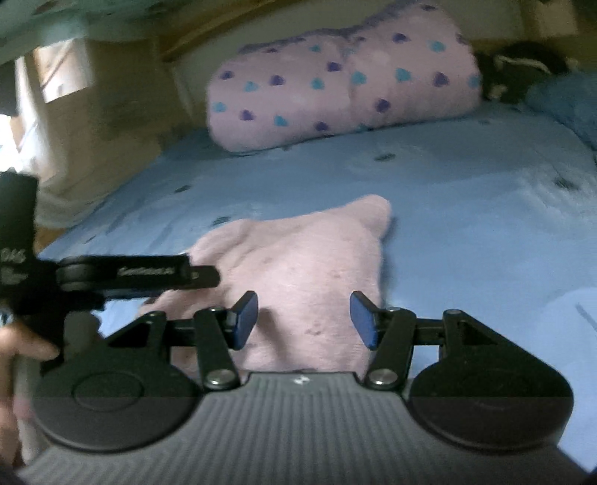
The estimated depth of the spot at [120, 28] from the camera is 85.3 cm.
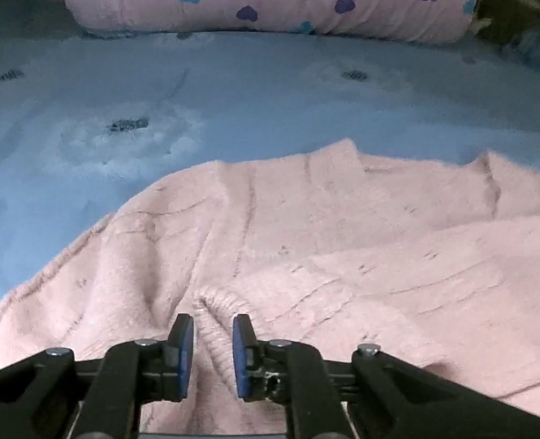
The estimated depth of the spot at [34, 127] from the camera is 40.4 cm.
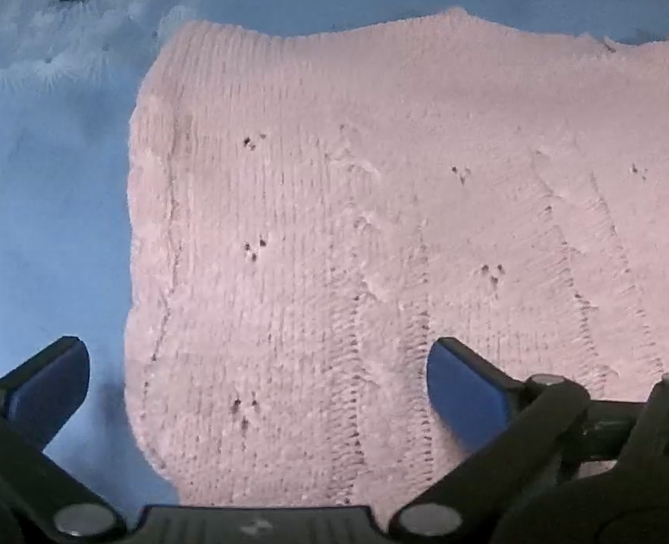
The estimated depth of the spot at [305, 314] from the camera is 16.7 cm.
